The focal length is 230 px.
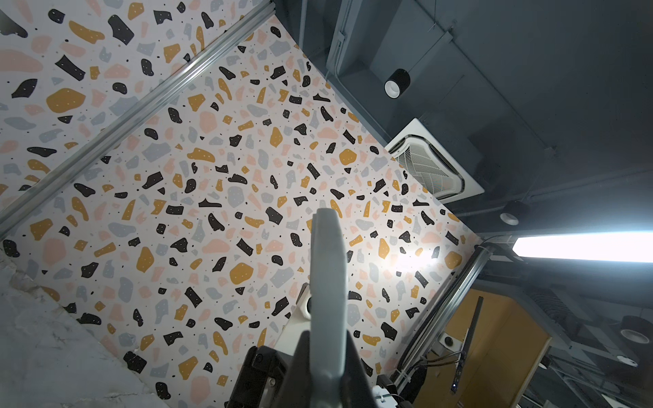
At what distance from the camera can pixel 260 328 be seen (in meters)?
0.666

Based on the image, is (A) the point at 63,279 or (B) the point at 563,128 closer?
(A) the point at 63,279

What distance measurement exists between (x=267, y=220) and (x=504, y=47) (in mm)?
2527

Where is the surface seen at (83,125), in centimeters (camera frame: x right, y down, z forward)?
(-58.3, -20.6, 55.8)

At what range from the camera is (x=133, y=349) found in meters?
0.592

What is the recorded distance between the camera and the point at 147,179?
0.649 meters

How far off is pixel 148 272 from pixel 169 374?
0.847 ft

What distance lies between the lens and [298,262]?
0.719m

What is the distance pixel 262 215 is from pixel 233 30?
0.534 metres

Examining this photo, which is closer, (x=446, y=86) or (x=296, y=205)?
(x=296, y=205)

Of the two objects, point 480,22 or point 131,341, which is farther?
point 480,22

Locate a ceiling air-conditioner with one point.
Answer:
(434, 170)

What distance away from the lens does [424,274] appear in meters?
0.781

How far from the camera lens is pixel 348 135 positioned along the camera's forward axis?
2.684 feet

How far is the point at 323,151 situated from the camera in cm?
78.7

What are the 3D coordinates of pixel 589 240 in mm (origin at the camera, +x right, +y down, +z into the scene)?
(602, 51, 515)

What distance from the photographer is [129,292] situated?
23.95 inches

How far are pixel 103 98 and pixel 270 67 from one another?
1.489 feet
